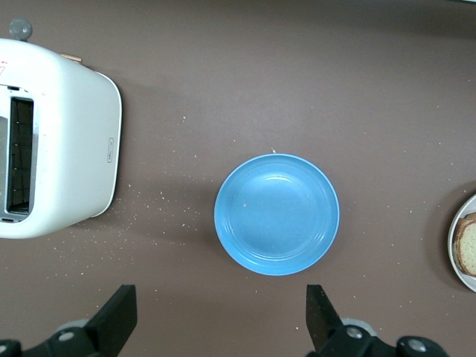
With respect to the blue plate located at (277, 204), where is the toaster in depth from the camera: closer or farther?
Closer
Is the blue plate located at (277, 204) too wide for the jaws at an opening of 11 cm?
Yes
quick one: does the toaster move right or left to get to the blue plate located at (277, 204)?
Right
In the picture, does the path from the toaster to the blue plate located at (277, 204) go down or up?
Down
